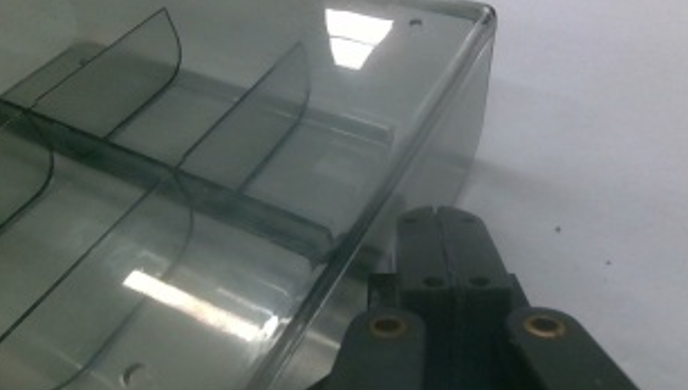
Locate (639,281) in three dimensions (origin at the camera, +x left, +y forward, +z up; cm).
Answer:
(-7.7, 11.9, -2.3)

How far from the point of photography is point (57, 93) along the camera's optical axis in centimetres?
20.8

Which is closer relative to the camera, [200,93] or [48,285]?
[48,285]

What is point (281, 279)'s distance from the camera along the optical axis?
137 mm

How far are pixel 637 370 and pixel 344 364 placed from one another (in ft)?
0.28

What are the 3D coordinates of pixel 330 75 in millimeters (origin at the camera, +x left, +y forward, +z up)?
(5, 192, 46)

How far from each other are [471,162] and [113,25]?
170 mm

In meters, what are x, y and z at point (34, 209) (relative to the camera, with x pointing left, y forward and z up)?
(0.103, 0.173, -0.005)

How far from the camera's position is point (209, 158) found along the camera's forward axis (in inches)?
7.05

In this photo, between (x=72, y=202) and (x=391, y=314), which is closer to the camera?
(x=391, y=314)

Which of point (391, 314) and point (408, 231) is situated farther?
point (408, 231)

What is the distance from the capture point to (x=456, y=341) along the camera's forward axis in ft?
0.24

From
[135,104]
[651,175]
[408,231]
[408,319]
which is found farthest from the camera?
[135,104]

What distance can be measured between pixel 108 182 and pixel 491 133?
0.438 feet

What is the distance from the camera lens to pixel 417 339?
64 mm

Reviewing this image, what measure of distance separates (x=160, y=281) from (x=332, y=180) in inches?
2.40

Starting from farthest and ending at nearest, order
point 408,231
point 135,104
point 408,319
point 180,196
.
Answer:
point 135,104 → point 180,196 → point 408,231 → point 408,319

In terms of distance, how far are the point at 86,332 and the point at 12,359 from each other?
16mm

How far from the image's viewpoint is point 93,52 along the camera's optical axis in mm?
219

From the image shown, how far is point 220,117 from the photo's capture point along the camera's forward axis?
191 mm

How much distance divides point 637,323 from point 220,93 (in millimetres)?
164

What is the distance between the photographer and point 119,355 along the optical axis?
0.389 ft

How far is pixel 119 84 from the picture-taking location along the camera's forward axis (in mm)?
207
